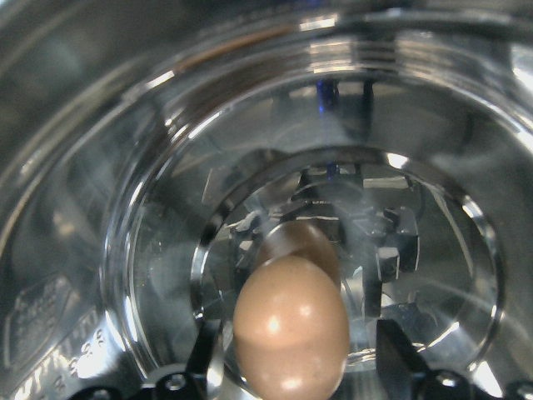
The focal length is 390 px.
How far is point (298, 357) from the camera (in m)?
0.121
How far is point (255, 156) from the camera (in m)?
0.165
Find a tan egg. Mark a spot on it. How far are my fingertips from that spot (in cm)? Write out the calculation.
Where the fingertips would meet: pixel (298, 339), depth ≈ 16.0 cm
Tan egg: pixel (290, 328), depth ≈ 12.2 cm
Ahead = object depth - fingertip depth = 12.2 - 16.0 = -3.8 cm
Right of the fingertips ≈ -0.5 cm
Down from the fingertips ≈ -1.7 cm
Total distance = √(ahead² + right² + down²) = √((-3.8)² + (-0.5)² + (-1.7)²) = 4.2 cm
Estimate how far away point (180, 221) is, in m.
0.170
